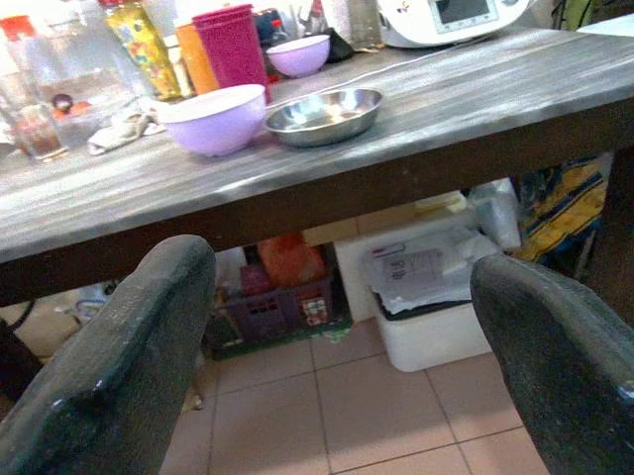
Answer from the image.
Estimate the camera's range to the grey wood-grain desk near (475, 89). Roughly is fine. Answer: ~53 centimeters.
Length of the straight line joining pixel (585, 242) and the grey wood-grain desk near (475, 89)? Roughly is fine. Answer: ~63 centimeters.
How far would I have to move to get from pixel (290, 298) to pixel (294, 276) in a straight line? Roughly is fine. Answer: ~7 centimeters.
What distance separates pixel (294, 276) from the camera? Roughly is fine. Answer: ~112 centimeters.
